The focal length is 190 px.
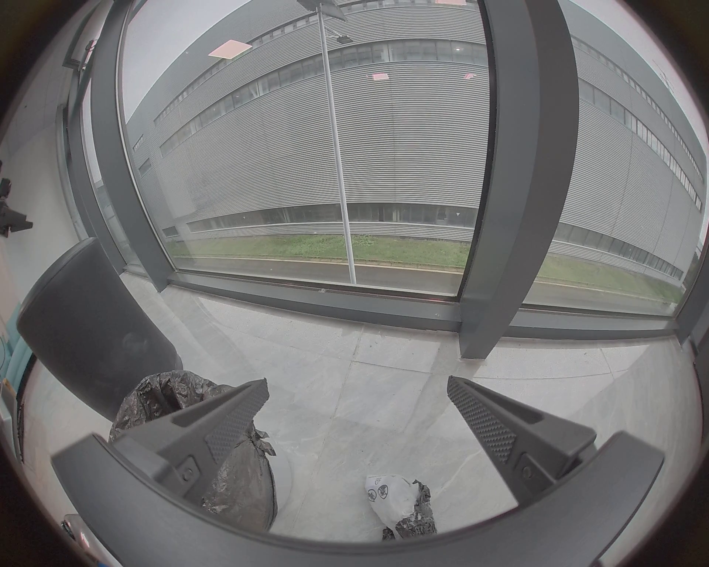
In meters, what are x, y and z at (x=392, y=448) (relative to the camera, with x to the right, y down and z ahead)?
(0.075, 0.308, 0.291)

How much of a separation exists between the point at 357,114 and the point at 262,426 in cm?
68.0

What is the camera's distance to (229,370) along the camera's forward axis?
0.448 metres

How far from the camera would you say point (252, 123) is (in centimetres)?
35.3

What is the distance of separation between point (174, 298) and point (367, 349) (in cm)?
95.5

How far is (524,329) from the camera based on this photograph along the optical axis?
399 mm

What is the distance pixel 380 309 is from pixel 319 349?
0.192 meters

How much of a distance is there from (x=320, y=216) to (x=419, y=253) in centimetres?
26.9

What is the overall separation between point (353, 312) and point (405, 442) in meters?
0.336

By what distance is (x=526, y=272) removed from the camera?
0.242 m

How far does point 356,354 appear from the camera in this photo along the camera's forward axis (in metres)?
0.464

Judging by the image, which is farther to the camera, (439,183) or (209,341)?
(209,341)

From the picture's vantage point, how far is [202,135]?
0.386 metres

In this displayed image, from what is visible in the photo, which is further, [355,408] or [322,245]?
[322,245]

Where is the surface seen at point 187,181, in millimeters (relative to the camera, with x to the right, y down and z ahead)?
(-583, -363, 497)

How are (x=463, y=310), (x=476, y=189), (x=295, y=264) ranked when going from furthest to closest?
(x=295, y=264), (x=463, y=310), (x=476, y=189)

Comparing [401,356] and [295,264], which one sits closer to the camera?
[401,356]

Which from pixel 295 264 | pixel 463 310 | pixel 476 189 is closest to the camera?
pixel 476 189

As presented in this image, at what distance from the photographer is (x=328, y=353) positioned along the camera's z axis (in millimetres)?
475

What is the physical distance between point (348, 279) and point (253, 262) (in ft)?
1.185

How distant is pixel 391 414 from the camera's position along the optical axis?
0.343 metres

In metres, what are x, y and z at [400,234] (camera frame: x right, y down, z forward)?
(0.115, -0.120, 0.450)

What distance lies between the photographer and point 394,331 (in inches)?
19.82
